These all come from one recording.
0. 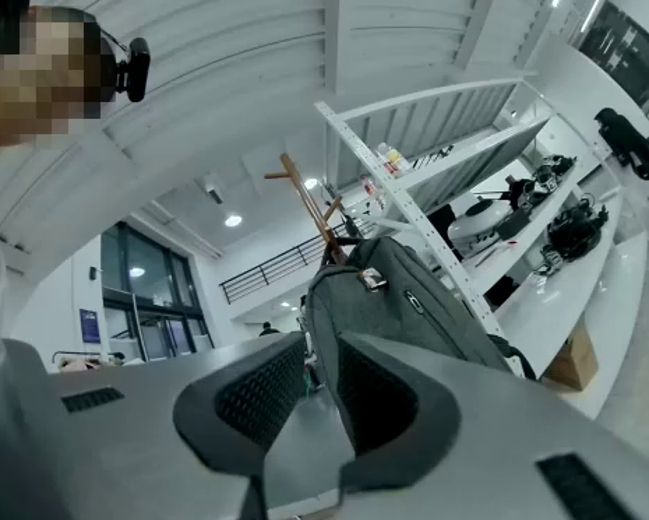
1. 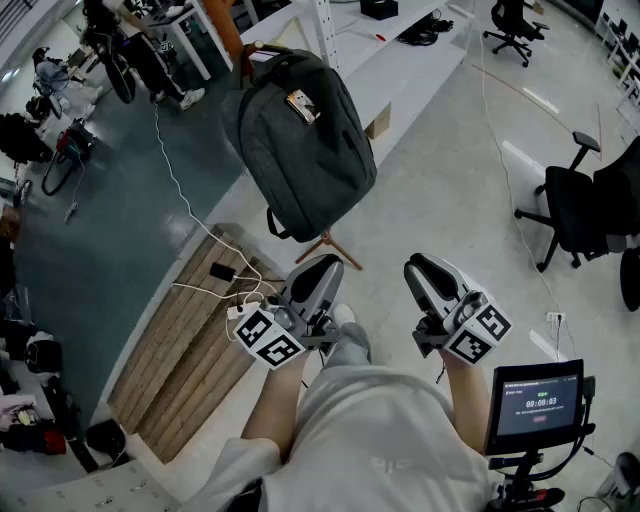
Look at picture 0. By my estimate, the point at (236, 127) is 4.7 ft from the camera.
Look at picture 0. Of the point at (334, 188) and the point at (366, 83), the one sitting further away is the point at (366, 83).
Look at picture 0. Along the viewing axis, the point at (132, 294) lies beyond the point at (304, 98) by 5.2 ft.
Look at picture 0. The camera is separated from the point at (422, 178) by 2.3 ft.
